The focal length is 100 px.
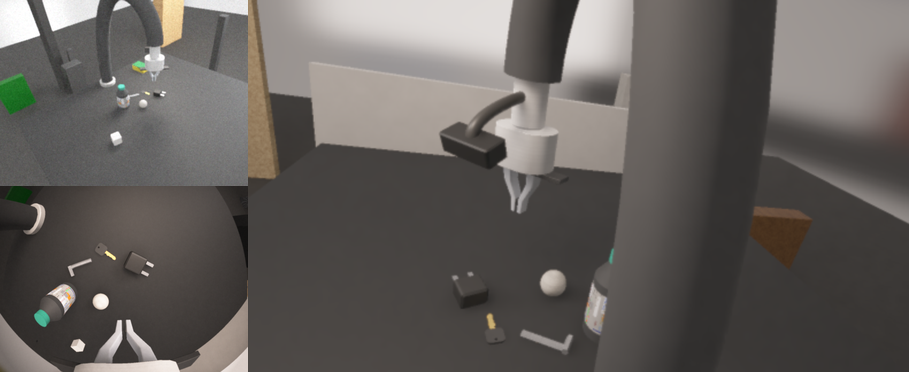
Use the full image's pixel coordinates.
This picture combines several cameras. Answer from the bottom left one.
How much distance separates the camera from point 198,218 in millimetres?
184

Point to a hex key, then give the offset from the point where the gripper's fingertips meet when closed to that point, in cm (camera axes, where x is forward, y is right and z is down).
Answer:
[78, 265], offset (10.1, -10.3, -8.5)

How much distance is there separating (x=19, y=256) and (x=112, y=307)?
1.161 feet

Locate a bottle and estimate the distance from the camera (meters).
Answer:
(56,304), 0.161 meters

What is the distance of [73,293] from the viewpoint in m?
0.228

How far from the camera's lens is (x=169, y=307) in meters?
0.260

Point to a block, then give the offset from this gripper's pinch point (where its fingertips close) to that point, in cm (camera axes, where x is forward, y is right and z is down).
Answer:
[78,345], offset (16.7, -15.9, 17.5)

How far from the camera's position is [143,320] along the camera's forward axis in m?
0.273

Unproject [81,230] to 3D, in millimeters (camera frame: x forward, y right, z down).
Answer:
(201, -95, -108)

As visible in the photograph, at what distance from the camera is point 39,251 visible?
212mm

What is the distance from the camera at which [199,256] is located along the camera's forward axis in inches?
8.45

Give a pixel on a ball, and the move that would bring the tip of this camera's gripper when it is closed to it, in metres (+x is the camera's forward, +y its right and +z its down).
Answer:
[100, 301], offset (0.099, -0.050, -0.006)

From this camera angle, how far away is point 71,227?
0.198 meters

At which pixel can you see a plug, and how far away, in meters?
[136,263], 0.198 meters

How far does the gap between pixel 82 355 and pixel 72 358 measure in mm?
114

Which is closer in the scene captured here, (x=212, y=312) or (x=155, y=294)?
(x=155, y=294)

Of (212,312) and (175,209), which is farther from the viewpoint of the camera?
(212,312)

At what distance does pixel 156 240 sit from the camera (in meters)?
0.207

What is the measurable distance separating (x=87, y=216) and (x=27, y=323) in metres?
0.534

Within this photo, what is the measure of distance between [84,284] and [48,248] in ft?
0.463

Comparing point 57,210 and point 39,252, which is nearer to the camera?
point 57,210

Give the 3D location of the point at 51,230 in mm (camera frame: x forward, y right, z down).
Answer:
(197, -183, -122)
